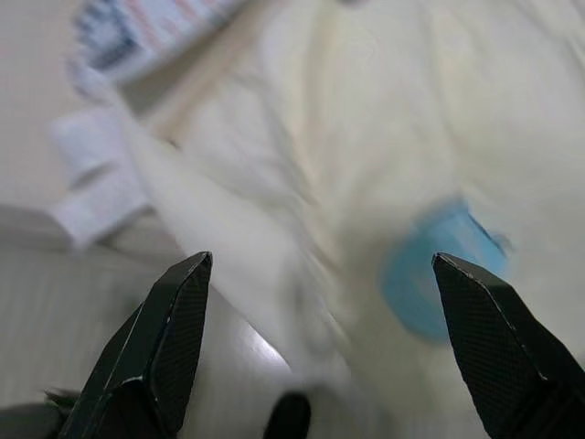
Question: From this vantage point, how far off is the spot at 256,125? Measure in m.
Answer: approximately 0.26 metres

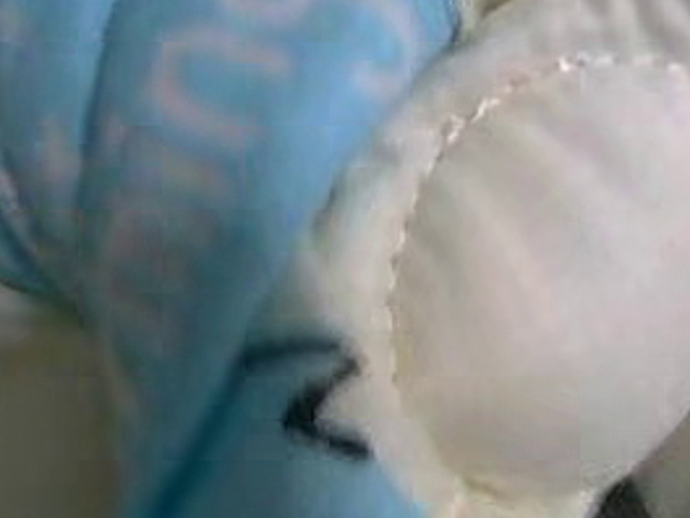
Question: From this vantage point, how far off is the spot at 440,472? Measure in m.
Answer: approximately 0.06 metres

